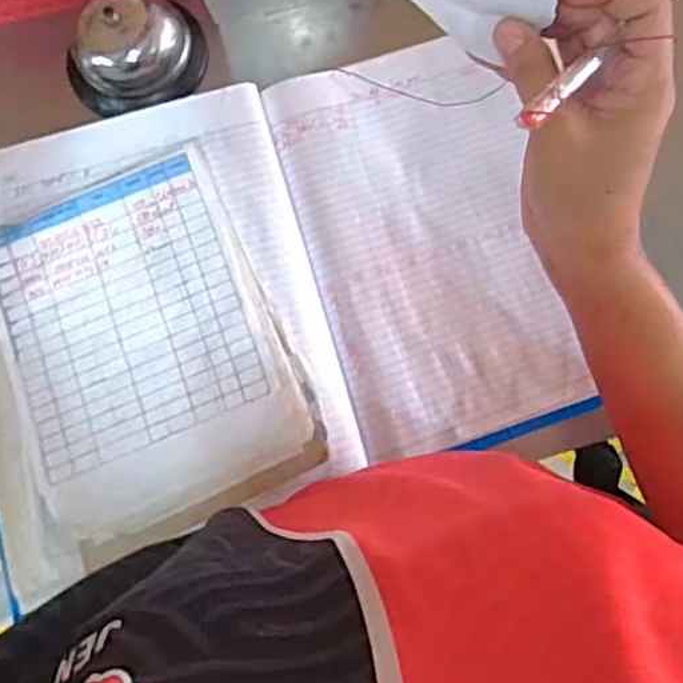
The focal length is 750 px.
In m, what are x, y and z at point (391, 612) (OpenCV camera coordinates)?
(0.019, 0.092, 0.282)

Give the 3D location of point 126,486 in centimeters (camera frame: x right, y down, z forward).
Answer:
(-11.8, 7.7, 46.1)

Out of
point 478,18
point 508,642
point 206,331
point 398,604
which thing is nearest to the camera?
point 508,642

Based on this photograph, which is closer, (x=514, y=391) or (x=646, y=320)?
(x=646, y=320)

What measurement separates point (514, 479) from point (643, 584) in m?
0.085

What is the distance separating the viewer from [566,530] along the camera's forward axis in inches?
10.64

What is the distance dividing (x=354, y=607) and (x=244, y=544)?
0.242 ft

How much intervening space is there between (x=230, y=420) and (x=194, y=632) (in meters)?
0.189

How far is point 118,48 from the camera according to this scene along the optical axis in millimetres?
504

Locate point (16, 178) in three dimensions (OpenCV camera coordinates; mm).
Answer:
(-209, -110, 503)

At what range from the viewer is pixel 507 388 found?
47.6 cm

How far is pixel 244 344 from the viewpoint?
1.507ft

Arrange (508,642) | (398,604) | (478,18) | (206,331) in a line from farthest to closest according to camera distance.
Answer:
(206,331) → (478,18) → (398,604) → (508,642)

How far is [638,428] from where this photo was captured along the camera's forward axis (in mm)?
371

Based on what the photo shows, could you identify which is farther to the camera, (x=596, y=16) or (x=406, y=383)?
(x=406, y=383)

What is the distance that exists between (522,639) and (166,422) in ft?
0.882

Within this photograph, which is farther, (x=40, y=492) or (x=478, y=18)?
(x=40, y=492)

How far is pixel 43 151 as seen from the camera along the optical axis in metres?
0.508

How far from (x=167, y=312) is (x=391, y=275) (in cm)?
14.0

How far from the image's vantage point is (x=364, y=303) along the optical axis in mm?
486

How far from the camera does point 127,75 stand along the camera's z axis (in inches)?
20.03

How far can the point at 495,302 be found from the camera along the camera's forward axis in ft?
1.582

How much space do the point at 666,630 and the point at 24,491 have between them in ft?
1.225
